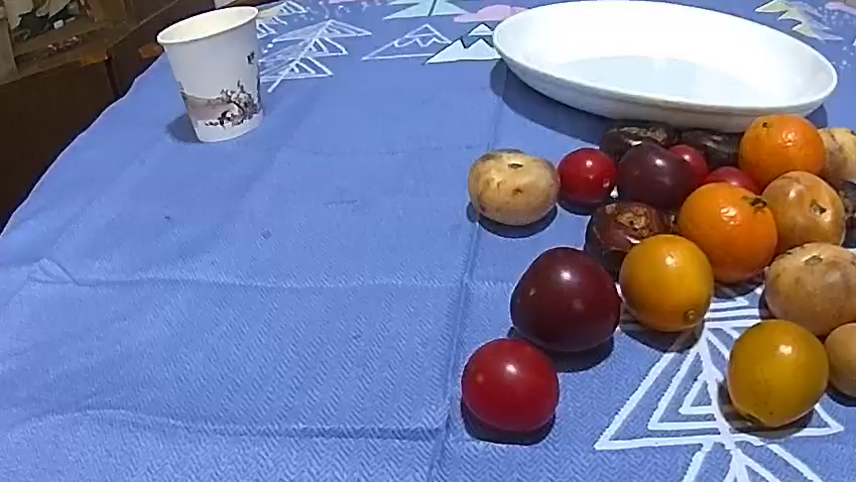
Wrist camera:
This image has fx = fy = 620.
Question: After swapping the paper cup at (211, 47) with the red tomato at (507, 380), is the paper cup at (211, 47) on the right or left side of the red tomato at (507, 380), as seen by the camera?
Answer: right

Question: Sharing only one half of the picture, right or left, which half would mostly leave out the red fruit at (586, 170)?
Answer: left

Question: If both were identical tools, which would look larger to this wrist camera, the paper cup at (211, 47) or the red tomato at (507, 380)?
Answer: the red tomato

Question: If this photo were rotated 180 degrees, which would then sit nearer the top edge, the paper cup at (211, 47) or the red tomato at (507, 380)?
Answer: the red tomato

